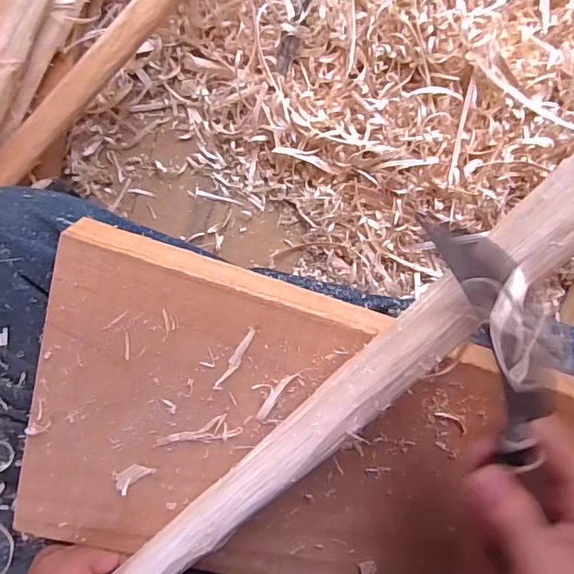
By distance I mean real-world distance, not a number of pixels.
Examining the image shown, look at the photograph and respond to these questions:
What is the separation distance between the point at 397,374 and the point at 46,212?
0.23 metres

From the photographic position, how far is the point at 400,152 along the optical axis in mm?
466

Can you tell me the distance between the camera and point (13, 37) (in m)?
0.40

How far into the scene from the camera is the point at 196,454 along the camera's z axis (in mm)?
288

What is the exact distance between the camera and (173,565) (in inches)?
10.92

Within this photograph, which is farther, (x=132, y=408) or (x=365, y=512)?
(x=365, y=512)

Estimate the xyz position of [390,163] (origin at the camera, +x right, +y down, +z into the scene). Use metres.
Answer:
(0.100, -0.120, 0.471)

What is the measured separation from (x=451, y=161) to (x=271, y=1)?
0.732ft

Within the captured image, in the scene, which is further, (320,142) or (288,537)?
(320,142)

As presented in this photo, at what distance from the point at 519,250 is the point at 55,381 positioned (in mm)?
240

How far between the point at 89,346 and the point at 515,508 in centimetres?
22.0

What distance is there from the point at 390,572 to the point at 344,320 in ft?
0.61

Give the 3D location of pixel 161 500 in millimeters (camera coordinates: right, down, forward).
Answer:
(-77, 131, 301)

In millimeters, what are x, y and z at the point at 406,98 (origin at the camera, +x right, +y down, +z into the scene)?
(113, -178, 456)

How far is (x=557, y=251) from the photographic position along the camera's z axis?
18.1 centimetres

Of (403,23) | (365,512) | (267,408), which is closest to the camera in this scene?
(267,408)

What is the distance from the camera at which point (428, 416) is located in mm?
277

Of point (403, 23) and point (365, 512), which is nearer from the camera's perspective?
point (365, 512)

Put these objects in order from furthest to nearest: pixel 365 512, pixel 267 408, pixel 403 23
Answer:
1. pixel 403 23
2. pixel 365 512
3. pixel 267 408

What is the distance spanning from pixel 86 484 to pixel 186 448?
2.70 inches

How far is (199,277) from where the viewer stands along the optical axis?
245 millimetres

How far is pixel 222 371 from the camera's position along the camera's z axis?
0.27 m

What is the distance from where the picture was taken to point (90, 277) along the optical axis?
0.24 meters
